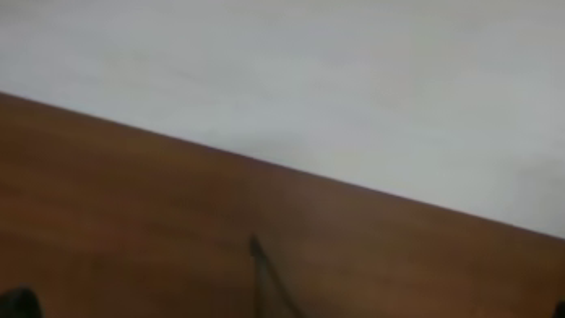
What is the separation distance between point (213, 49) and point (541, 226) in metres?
0.490

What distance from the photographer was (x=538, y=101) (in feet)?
1.563

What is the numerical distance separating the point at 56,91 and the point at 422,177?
424 millimetres

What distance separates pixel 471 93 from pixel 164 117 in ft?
1.067

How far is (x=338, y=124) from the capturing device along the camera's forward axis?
1.812 feet

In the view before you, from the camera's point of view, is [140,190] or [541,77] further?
[140,190]

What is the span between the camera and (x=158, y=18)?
18.01 inches

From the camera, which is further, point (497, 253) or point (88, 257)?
point (497, 253)

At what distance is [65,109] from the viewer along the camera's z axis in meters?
0.602

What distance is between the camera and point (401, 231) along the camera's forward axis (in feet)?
2.108

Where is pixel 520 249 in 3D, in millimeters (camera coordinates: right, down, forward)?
(310, 117, 676)

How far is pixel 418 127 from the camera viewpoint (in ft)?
1.763

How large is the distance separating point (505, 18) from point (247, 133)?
0.298m

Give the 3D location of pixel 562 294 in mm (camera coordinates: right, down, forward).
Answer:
(357, 172, 660)

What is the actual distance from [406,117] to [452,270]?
0.221 meters

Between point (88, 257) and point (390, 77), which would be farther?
point (88, 257)

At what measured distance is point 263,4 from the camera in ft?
1.393

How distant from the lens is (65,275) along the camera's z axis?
51.9 centimetres

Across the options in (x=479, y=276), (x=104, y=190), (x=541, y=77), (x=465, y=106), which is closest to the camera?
(x=541, y=77)

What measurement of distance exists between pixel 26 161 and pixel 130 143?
0.106m

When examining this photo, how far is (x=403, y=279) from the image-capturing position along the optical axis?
2.006 ft

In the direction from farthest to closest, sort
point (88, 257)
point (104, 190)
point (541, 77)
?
point (104, 190)
point (88, 257)
point (541, 77)

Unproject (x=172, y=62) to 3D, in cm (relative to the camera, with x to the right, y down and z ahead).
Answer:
(-10.4, -9.3, 50.5)
